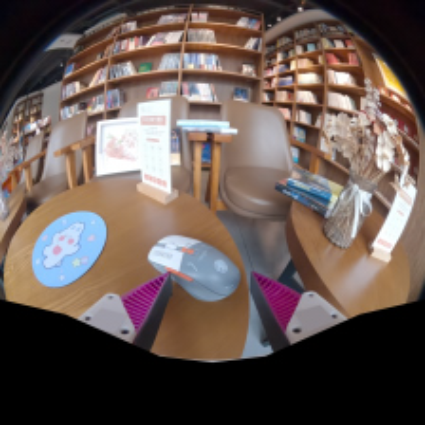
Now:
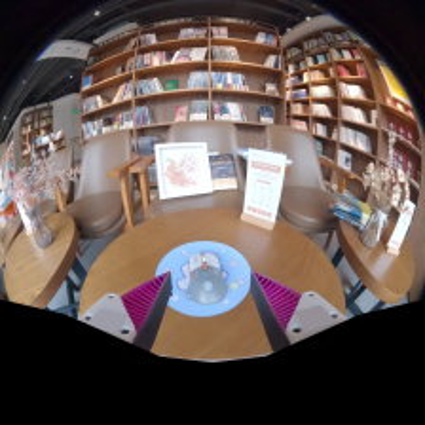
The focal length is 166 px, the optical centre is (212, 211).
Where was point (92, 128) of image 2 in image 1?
[68, 112]
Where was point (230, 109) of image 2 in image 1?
[200, 89]
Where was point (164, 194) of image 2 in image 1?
[101, 170]
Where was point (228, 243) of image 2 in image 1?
[104, 216]
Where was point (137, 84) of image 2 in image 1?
[111, 68]
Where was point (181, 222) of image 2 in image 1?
[82, 194]
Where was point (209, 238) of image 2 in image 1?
[92, 209]
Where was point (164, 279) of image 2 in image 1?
on the gripper
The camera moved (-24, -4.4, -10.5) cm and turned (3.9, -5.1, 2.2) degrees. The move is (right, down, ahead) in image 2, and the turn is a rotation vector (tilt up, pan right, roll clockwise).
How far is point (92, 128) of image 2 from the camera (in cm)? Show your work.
Same point in image 1: (68, 112)
Lens distortion: too large to triangulate
Depth by eye ≈ 147.1 cm
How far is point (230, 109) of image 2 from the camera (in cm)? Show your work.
Same point in image 1: (200, 89)
Lens distortion: too large to triangulate
Depth by eye ≈ 156.2 cm
